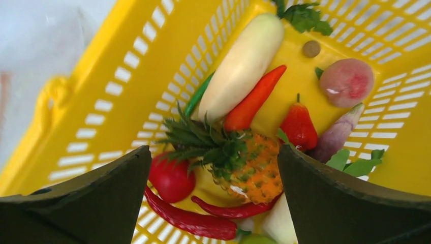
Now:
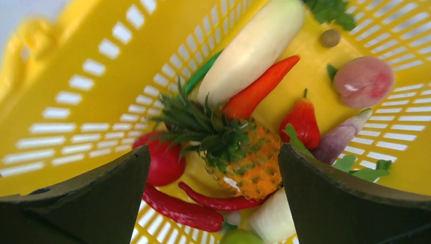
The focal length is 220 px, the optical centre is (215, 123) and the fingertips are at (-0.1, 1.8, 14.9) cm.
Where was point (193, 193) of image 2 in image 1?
[206, 205]
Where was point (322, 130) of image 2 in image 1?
[319, 129]
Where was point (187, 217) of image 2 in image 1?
[203, 228]
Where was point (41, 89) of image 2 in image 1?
[64, 129]
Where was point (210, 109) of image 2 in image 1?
[209, 125]
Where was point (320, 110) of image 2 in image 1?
[314, 111]
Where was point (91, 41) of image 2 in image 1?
[99, 85]
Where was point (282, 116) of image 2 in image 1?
[280, 121]
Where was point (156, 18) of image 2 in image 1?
[150, 56]
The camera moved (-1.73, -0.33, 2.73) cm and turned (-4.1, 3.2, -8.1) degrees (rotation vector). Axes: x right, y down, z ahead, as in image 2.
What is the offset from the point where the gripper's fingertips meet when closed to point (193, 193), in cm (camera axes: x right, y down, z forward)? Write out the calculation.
Match in image 1: (206, 205)
Lens distortion: small
Without the rotation = (206, 205) rotated by (4.1, -3.2, 8.1) degrees = (184, 185)
Disparity in x = 184 − 193 = -9 px, too small to triangulate
Depth ≈ 30.5 cm
Right of the camera = (x − centre x) × depth ÷ focal length = (193 − 215) × 30.5 ÷ 220 = -3.0 cm
Down from the camera = (y − centre y) × depth ÷ focal length = (193 − 123) × 30.5 ÷ 220 = 9.7 cm
From the fingertips = (right, down, depth) − fingertips = (-3.0, 9.7, 30.5) − (-0.1, 1.8, 14.9) = (-2.9, 7.9, 15.6) cm
Would closing now pinch that exact spot? no
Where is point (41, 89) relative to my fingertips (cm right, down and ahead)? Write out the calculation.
Match in image 1: (64, 129)
Lens distortion: small
Without the rotation = (64, 129) rotated by (4.1, -3.2, 8.1) degrees = (46, 90)
Disparity in x = 46 − 41 = 5 px, too small to triangulate
Depth ≈ 14.6 cm
Right of the camera ≈ -11.7 cm
Down from the camera ≈ -2.3 cm
From the fingertips = (right, down, depth) − fingertips = (-11.7, -2.3, 14.6) − (-0.1, 1.8, 14.9) = (-11.6, -4.1, -0.3) cm
Would closing now pinch that exact spot? no
